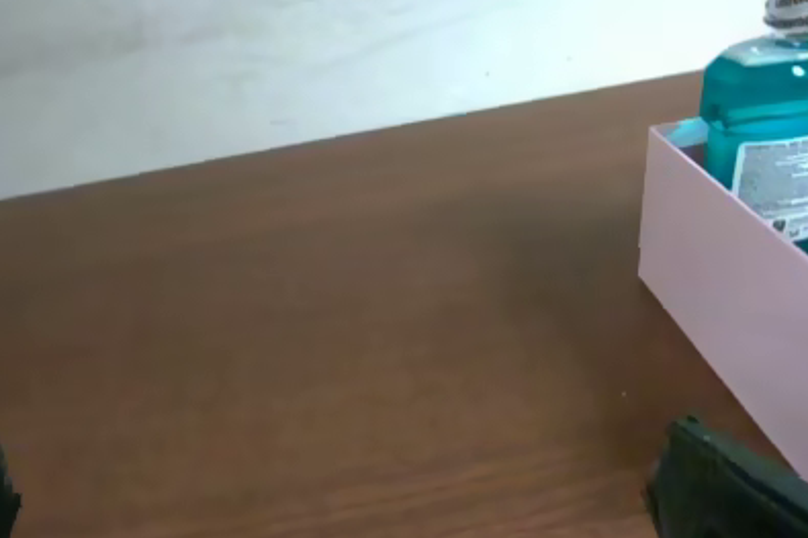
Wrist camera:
Under 60 centimetres from my fingertips to the teal bottle? Return a boolean.
Answer:
True
